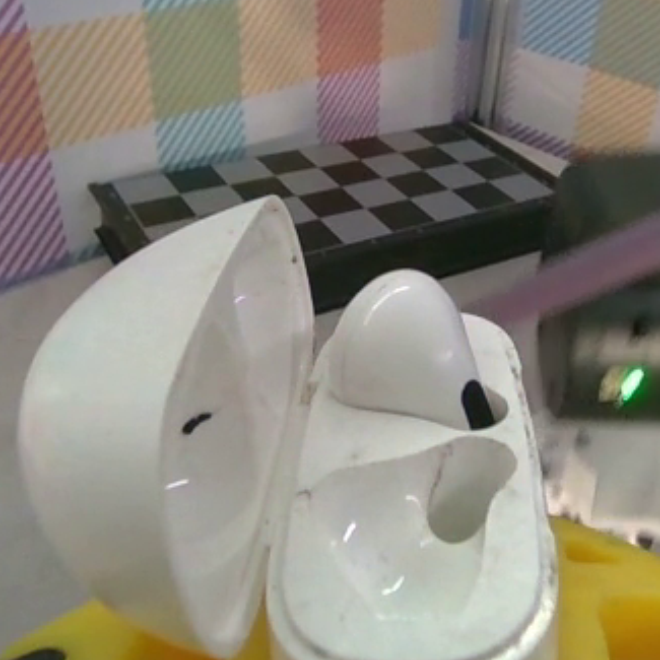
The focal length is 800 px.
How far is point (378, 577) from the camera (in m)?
0.05
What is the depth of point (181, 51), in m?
0.63
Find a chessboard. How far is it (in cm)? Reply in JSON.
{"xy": [439, 200], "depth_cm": 64.1}
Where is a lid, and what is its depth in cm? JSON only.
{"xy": [169, 376], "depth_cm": 5.2}
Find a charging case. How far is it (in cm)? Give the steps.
Pixel: (206, 484)
Edge pixels: (78, 303), (554, 649)
Size in pixels = √((554 − 78)² + (649 − 303)²) = 588 px
Physical size ≈ 4.1 cm
Depth = focal length × physical size ÷ size in pixels = 800 × 4.1 ÷ 588 = 5.6 cm
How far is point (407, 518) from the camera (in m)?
0.06
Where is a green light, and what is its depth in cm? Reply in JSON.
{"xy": [634, 380], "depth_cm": 18.8}
